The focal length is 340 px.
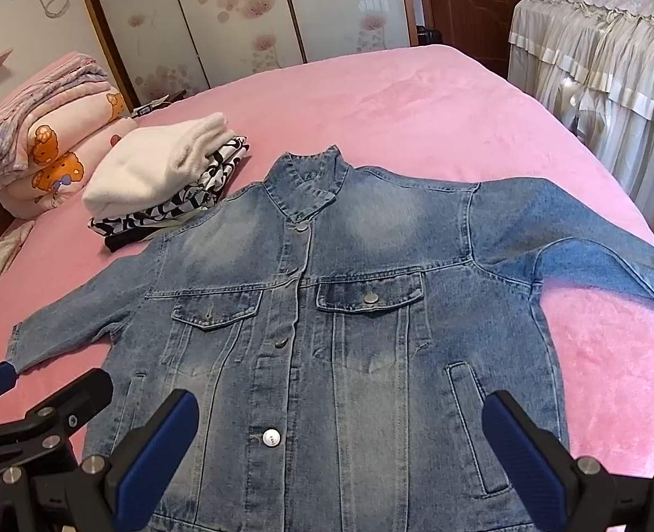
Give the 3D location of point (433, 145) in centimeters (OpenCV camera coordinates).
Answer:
(19.7, -22.9, 58.9)

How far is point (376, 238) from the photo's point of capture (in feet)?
1.473

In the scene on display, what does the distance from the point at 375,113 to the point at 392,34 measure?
155.4cm

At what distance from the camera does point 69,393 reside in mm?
104

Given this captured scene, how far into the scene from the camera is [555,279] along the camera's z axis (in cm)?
33.0

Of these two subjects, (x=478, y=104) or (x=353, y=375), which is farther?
(x=478, y=104)

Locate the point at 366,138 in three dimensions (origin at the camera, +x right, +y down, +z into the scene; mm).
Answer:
(79, -263, 663)

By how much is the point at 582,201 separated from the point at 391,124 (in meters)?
0.429

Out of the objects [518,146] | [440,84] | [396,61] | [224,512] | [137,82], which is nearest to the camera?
[224,512]

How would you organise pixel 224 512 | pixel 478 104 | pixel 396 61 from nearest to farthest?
1. pixel 224 512
2. pixel 478 104
3. pixel 396 61

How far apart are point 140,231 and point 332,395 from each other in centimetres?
53.0

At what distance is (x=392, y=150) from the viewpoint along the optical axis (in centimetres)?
60.6

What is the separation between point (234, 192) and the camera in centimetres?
58.9

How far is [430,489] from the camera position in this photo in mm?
230

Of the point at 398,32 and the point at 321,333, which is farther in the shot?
the point at 398,32

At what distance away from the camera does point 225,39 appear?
72.49 inches

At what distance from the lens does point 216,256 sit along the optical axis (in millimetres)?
493

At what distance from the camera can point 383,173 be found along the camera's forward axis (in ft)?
1.766

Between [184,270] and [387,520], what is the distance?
427mm

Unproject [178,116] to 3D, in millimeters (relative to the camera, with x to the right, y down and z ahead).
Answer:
(-648, -661, 1287)

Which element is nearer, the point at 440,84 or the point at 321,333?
the point at 321,333

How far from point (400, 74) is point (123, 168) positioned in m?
0.893

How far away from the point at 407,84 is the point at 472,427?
36.99 inches
